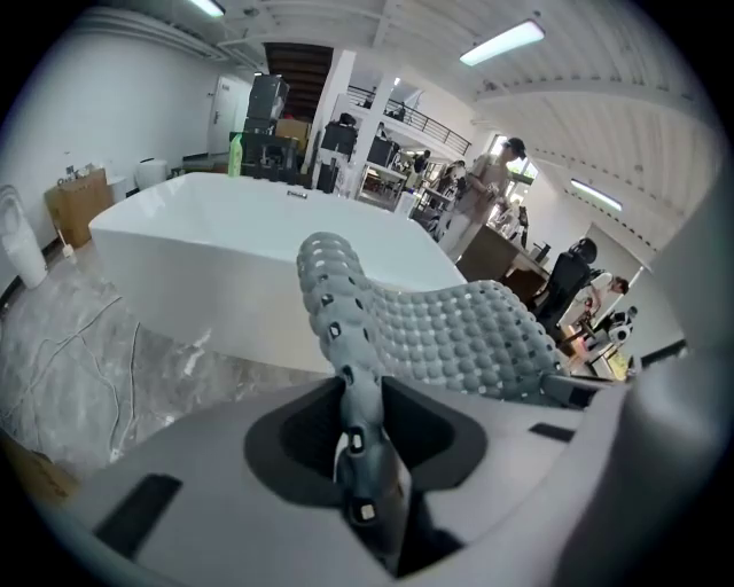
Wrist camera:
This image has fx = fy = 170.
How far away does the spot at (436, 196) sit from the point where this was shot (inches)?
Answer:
116.8 in.
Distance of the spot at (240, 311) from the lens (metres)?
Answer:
0.469 m.
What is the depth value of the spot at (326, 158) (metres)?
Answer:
2.149 m.
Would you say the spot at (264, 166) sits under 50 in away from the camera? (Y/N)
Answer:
N.
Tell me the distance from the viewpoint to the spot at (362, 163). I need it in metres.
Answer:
2.553 m.
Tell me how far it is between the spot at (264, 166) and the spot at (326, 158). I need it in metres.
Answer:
1.071 m.
